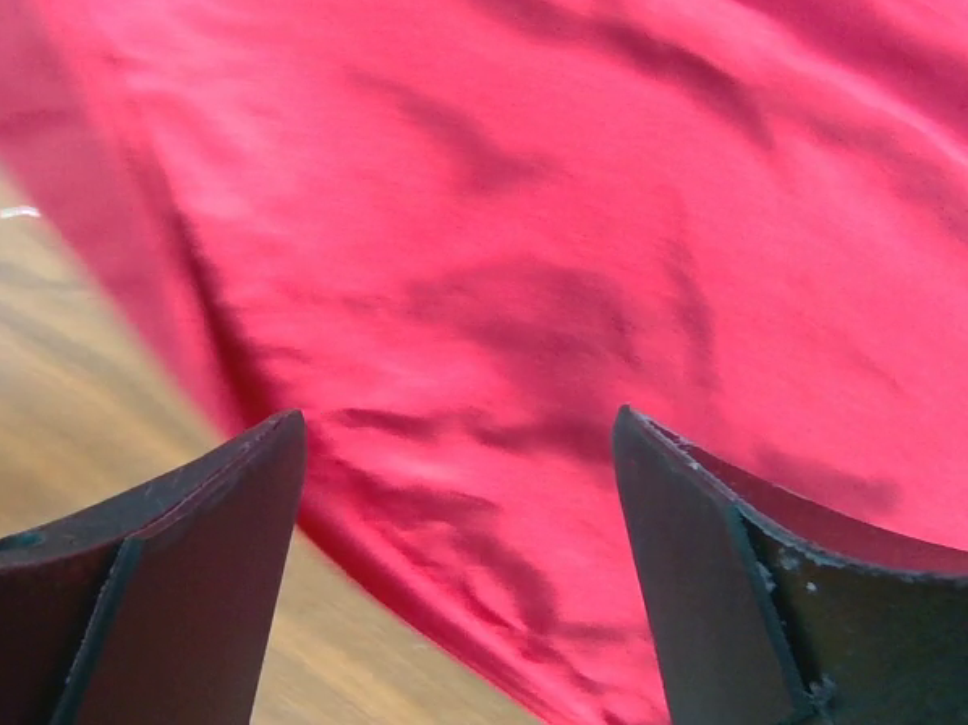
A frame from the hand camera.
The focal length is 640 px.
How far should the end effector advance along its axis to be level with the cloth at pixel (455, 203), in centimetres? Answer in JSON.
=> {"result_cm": 7.4}
